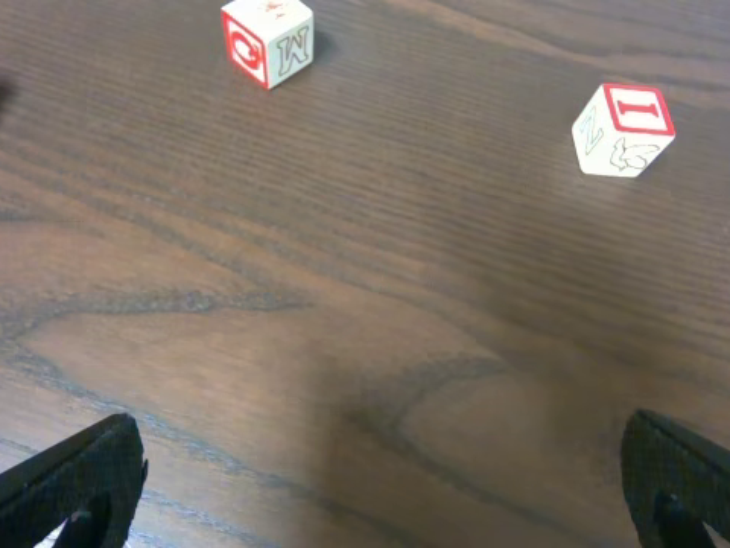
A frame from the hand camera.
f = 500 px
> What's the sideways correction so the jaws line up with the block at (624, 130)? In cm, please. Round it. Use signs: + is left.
-11
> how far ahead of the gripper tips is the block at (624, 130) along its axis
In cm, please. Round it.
15
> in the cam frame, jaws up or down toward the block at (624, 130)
up
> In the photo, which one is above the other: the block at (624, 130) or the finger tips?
the block at (624, 130)
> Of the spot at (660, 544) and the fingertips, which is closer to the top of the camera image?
the fingertips
